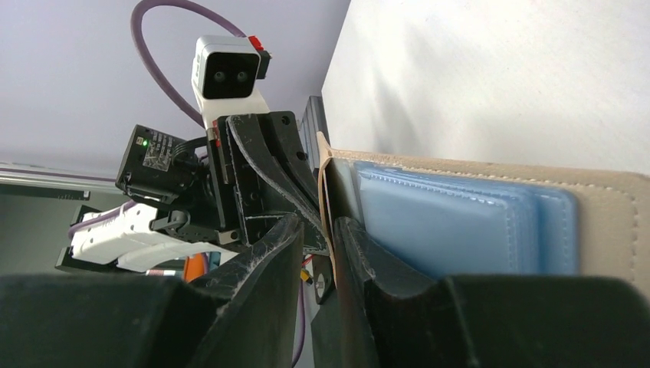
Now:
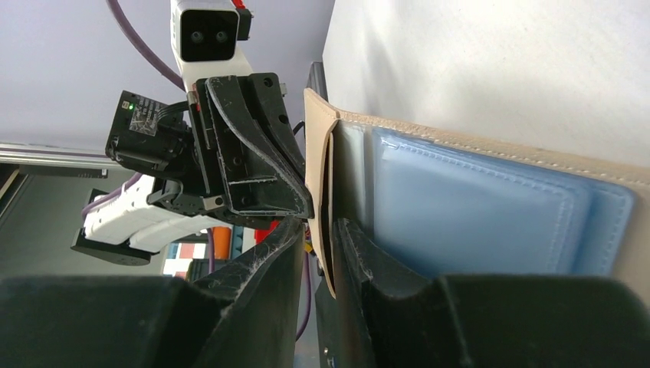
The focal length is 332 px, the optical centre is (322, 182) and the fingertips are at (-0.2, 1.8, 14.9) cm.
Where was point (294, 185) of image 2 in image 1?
[316, 223]
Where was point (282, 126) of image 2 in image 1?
[300, 163]
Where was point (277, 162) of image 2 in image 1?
[298, 199]
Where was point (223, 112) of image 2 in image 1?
[244, 149]
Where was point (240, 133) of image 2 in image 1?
[260, 170]
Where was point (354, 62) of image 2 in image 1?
[359, 102]
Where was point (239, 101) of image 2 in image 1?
[258, 138]
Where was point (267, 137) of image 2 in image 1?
[287, 174]
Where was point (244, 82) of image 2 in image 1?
[263, 119]
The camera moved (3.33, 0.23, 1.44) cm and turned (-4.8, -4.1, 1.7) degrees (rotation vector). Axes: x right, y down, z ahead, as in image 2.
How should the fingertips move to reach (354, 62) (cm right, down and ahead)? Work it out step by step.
Same point in image 1: (359, 102)
Lens distortion: small
Corrected for the turn = (359, 102) rotated by (4.8, 4.1, -1.7) degrees = (382, 69)
Shift in x = 382 - 354 = 28 px
Pixels from centre = 382 - 322 = 60 px
Depth = (focal length * move right - pixels from centre * move ahead) / shift = (332 * 3.33 - 60 * 1.44) / 28 = (1105.56 - 86.4) / 28 = 1019.16 / 28 = 36.4 cm
Right of the camera = (x - centre x) * depth / focal length = (354 - 322) * 36.4 / 332 = 3.5 cm
Down from the camera = (y - centre y) * depth / focal length = (62 - 182) * 36.4 / 332 = -13.2 cm
Offset = (right, down, depth) - fingertips = (3.5, -13.2, 36.4) - (-0.2, 1.8, 14.9) = (3.7, -15.0, 21.5) cm
Between the fingers? no
